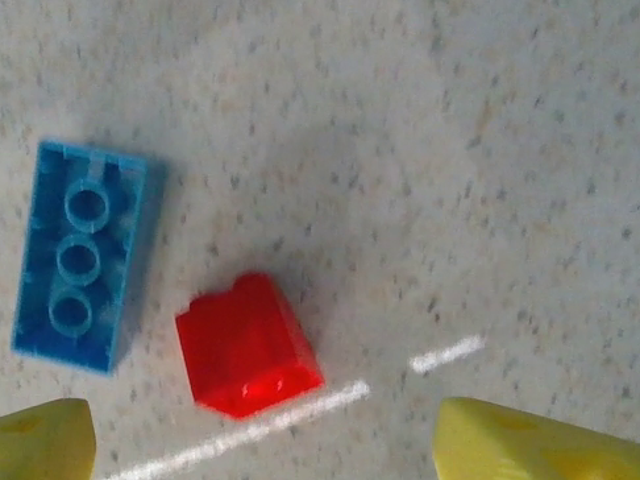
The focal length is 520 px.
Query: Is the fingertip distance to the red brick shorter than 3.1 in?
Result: Yes.
